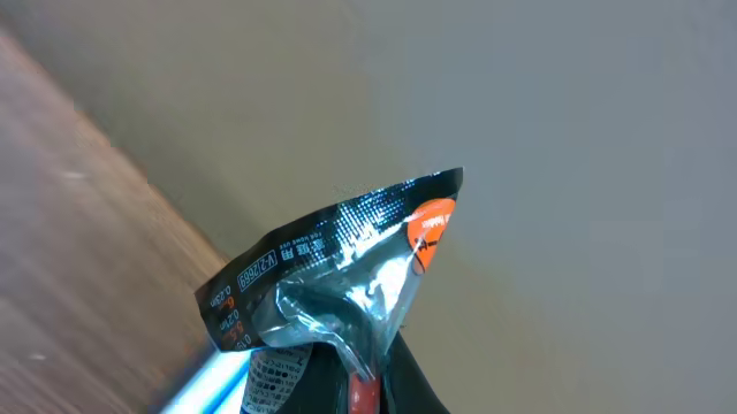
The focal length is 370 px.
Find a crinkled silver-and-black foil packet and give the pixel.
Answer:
[344, 270]

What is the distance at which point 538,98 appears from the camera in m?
0.177

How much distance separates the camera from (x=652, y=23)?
15.4 cm

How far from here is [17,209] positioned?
18.0cm

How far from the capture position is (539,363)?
0.244m

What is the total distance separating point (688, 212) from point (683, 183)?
0.053ft

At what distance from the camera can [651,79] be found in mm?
163

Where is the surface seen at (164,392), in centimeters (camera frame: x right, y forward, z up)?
(-10.4, 19.2, -9.7)

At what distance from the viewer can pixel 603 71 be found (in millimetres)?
166

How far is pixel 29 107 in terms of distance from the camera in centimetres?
20.6

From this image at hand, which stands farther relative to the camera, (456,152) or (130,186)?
(130,186)

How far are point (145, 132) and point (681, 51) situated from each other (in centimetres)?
28.9

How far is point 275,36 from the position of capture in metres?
0.194

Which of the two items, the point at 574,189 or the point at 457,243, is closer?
the point at 574,189

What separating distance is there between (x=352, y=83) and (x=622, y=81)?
0.412ft

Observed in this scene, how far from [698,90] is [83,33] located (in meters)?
0.323

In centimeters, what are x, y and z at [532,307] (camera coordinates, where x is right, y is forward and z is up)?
(10.2, 22.7, -6.2)

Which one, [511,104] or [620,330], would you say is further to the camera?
[620,330]
